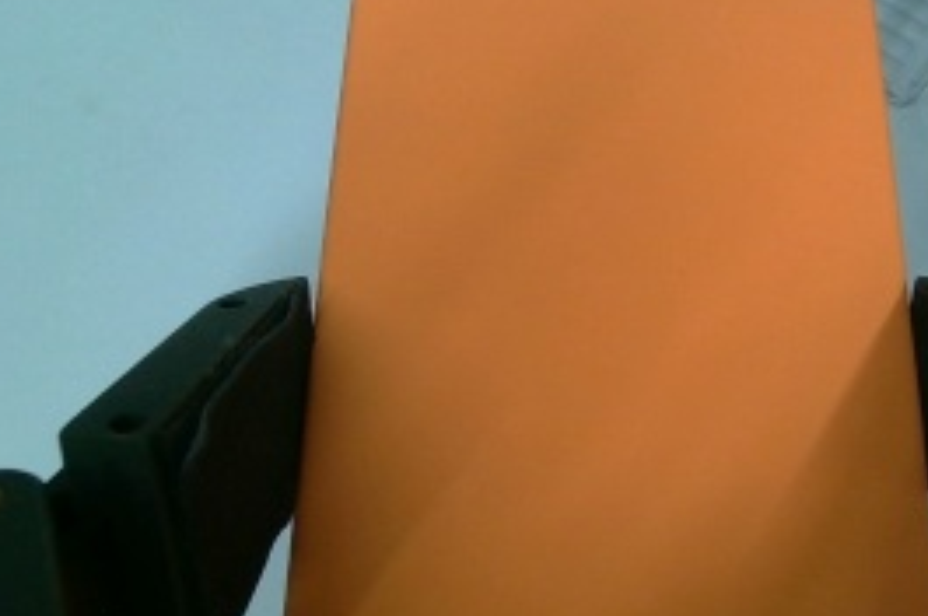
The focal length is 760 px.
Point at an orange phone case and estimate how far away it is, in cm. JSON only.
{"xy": [607, 337], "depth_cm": 8.6}
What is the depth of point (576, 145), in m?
0.09
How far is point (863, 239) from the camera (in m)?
0.09
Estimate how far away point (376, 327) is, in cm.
8.7
